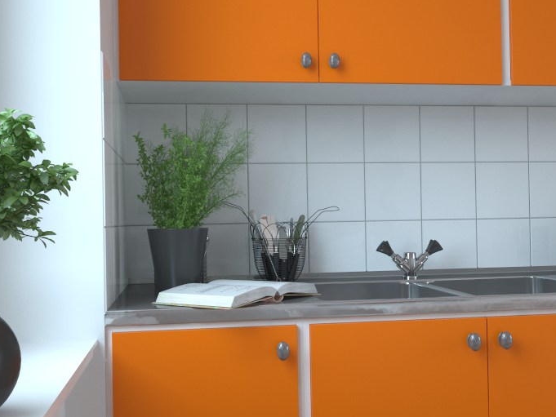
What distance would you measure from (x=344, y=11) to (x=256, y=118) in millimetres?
475

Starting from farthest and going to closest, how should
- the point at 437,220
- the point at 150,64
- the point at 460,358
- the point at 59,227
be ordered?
1. the point at 437,220
2. the point at 150,64
3. the point at 460,358
4. the point at 59,227

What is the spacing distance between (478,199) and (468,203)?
0.12 ft

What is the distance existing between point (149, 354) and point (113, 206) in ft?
1.25

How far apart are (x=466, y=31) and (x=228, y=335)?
1.07m

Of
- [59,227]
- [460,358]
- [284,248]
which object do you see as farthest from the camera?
[284,248]

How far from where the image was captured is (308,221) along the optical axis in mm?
2279

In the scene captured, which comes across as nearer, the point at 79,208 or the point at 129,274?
the point at 79,208

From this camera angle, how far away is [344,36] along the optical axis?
6.35 feet

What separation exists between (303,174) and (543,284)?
2.62 feet

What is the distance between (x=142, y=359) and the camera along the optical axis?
1.54m

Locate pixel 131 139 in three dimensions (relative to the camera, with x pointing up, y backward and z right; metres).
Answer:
(0.21, -2.21, -0.44)

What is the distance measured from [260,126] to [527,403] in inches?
44.3

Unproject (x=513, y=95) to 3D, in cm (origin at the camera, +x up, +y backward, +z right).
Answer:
(34, -217, 71)

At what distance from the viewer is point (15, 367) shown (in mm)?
920

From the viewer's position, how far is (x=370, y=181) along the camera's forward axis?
90.8 inches

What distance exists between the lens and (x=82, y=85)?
5.04 ft

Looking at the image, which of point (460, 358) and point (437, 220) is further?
point (437, 220)

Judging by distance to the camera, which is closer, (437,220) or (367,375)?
(367,375)

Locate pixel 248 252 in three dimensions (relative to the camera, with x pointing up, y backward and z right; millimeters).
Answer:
(-137, -2252, -91)

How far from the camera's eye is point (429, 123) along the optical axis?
2.34 meters

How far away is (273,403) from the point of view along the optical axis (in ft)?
5.18

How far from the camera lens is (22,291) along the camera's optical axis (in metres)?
1.51
